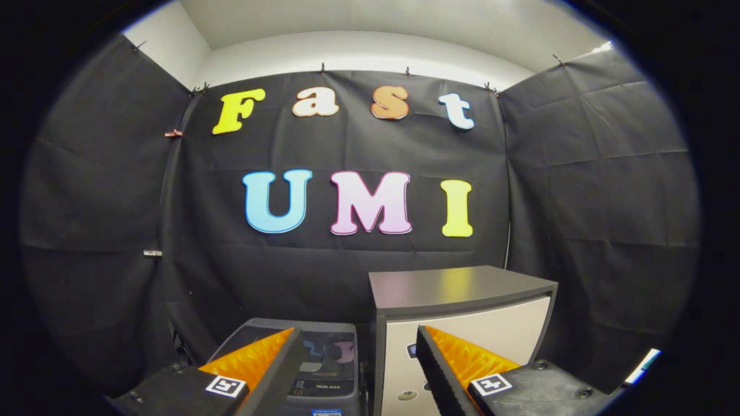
Could you estimate how far the glossy black top lid located at (331, 362) is from the camera?

18.4 inches.

distance camera point (503, 244)

42.2 inches.

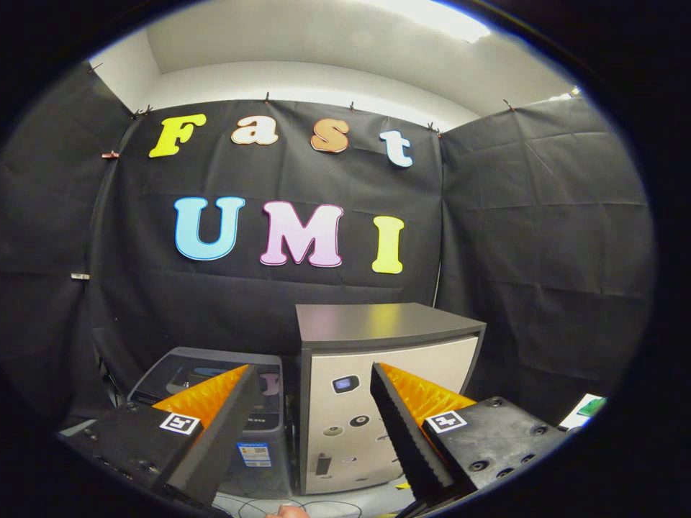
Could you estimate how far the washing machine located at (265, 432) is from the camera?

13.6 inches.

distance camera the taller square cabinet located at (387, 328)

16.8 inches.

